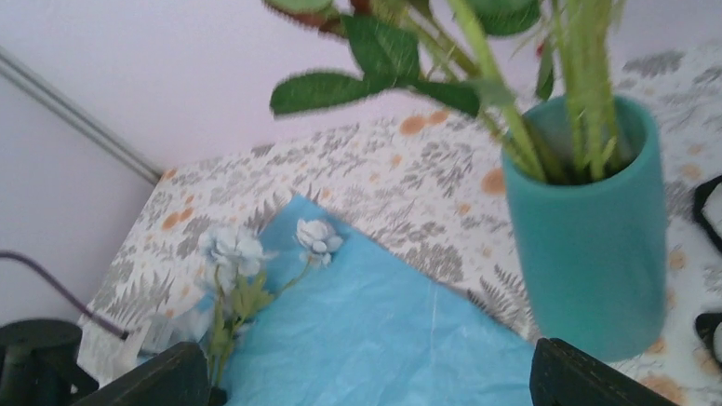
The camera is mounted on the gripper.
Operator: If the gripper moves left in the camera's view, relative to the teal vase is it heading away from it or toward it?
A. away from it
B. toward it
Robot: A. away from it
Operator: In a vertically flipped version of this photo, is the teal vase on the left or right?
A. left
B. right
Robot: B. right
